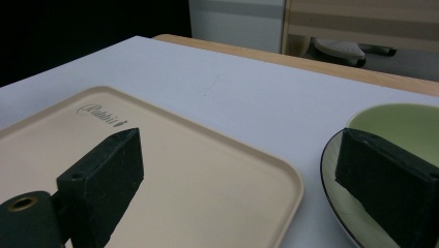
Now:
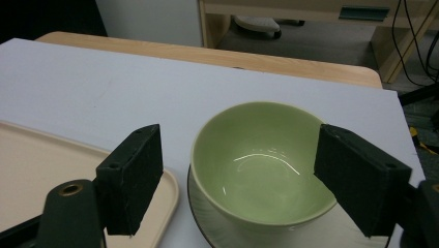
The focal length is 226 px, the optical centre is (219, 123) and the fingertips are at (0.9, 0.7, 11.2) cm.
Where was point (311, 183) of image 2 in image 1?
out of view
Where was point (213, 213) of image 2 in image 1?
[353, 216]
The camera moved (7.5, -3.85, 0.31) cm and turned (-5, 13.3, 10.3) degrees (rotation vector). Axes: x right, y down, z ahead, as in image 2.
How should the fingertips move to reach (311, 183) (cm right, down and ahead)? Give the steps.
Same point in image 1: out of view, so can't triangulate
Depth ~ 20.7 cm
Right of the camera = (x - centre x) * depth / focal length = (311 - 219) * 20.7 / 226 = 8.4 cm
Down from the camera = (y - centre y) * depth / focal length = (183 - 123) * 20.7 / 226 = 5.5 cm
Offset = (right, down, depth) - fingertips = (8.4, 5.5, 20.7) - (0.9, 0.7, 11.2) = (7.5, 4.8, 9.5) cm
Is that point where the fingertips would close? no
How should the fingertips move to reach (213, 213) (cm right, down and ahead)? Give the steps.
Same point in image 1: (353, 216)
Lens distortion: small
With the camera's turn undone = (353, 216) rotated by (5, -13.3, -10.3) degrees = (298, 168)
Parallax in x = 298 - 213 = 85 px
Pixels from centre = 298 - 219 = 79 px
Depth = (focal length * move right - pixels from centre * move ahead) / parallax = (226 * 7.5 - 79 * 0.31) / 85 = (1695 - 24.49) / 85 = 1670.51 / 85 = 19.7 cm
Right of the camera = (x - centre x) * depth / focal length = (213 - 219) * 19.7 / 226 = -0.5 cm
Down from the camera = (y - centre y) * depth / focal length = (213 - 123) * 19.7 / 226 = 7.8 cm
Offset = (right, down, depth) - fingertips = (-0.5, 7.8, 19.7) - (0.9, 0.7, 11.2) = (-1.4, 7.1, 8.5) cm
Is that point where the fingertips would close? no
